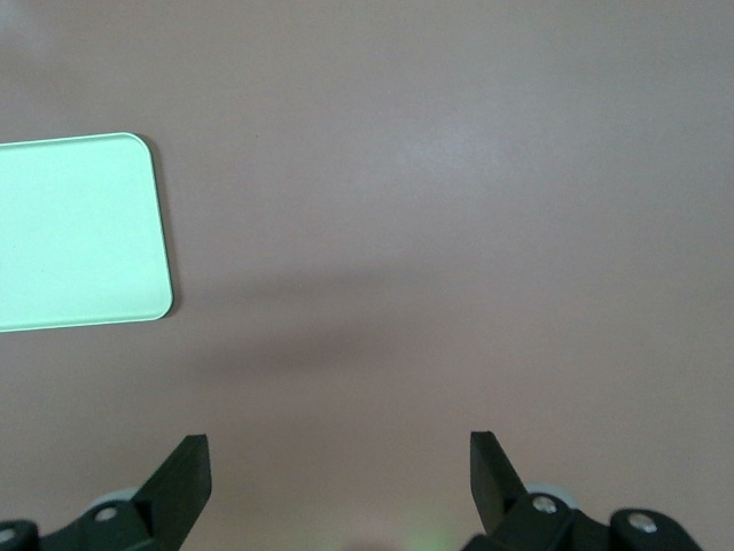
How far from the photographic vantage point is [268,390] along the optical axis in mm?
672

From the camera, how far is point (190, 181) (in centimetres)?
62.4

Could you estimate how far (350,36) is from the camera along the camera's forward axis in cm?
58.5

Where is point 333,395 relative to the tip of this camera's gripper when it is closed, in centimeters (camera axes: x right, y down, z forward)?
(-4.5, 11.8, 50.5)

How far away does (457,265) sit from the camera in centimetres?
63.0

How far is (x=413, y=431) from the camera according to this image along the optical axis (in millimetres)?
674

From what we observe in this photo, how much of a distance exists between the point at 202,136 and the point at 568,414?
2.185ft

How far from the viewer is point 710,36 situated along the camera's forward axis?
0.570m

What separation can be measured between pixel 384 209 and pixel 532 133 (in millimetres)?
224

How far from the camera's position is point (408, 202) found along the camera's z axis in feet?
2.029

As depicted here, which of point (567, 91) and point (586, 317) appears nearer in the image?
point (567, 91)

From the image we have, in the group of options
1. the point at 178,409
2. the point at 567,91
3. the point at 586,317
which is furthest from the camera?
the point at 178,409

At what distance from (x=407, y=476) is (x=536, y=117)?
1.829 ft

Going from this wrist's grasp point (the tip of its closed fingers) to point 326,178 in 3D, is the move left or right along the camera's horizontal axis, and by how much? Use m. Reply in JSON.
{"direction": "left", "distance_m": 0.050}

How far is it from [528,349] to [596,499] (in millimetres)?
270

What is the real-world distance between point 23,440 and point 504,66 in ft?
3.000

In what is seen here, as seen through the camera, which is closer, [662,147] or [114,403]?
[662,147]

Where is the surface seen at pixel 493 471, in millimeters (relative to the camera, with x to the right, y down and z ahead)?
(34, 53, 120)

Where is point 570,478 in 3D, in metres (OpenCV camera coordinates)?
(0.308, 0.308, 0.676)

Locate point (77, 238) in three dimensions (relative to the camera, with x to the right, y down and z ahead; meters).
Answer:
(-0.423, -0.057, 0.636)

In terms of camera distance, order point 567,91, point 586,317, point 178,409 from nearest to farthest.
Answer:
point 567,91, point 586,317, point 178,409

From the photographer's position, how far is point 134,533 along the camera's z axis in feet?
0.315

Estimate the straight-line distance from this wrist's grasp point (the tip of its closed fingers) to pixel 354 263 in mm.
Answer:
478

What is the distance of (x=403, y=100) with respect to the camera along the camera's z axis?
596 millimetres

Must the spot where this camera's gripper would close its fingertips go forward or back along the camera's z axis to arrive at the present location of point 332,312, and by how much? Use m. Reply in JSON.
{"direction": "forward", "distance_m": 0.484}

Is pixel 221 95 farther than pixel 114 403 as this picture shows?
No

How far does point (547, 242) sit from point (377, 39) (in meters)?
0.359
